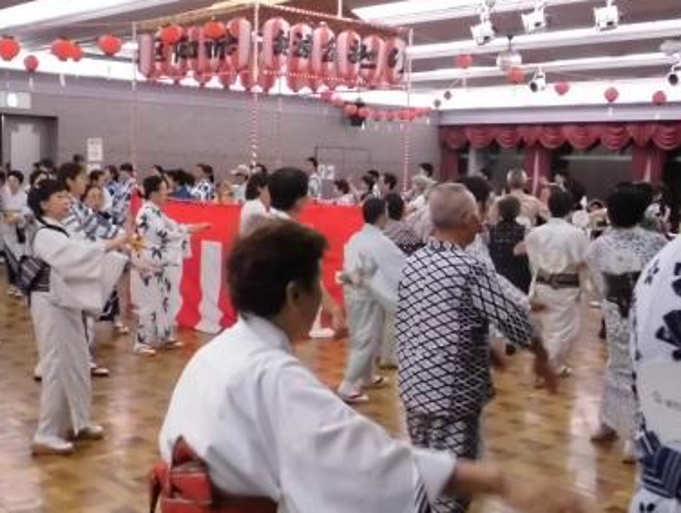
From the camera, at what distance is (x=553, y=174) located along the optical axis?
62.9ft

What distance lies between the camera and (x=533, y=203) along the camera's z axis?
8.54 metres

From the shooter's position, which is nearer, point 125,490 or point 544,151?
point 125,490

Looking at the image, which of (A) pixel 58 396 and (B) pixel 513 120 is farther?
(B) pixel 513 120

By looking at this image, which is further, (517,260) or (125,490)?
(517,260)

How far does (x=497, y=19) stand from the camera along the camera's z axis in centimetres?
1011

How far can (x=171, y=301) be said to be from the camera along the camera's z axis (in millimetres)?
6762

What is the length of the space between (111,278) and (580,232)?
292 cm

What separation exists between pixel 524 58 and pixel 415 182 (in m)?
3.83

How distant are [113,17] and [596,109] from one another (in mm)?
10374

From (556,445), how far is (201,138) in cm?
1191

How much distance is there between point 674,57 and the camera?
10926 millimetres

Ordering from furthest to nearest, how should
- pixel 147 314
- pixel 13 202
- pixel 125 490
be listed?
pixel 13 202
pixel 147 314
pixel 125 490

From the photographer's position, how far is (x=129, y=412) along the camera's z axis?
16.2 feet

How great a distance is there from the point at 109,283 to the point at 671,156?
577 inches

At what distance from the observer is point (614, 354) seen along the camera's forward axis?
4527 millimetres

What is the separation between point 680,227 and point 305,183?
785cm

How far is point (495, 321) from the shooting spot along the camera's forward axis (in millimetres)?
2783

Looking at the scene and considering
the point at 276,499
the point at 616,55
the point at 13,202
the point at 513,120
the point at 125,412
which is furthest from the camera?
the point at 513,120

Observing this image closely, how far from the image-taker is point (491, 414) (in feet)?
17.4

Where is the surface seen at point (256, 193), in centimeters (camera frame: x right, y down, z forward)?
(-64, -48, 677)

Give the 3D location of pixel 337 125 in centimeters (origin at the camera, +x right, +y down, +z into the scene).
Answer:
(-7, -257, 1789)

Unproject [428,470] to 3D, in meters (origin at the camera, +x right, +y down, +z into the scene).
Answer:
(0.14, 0.35, 1.47)
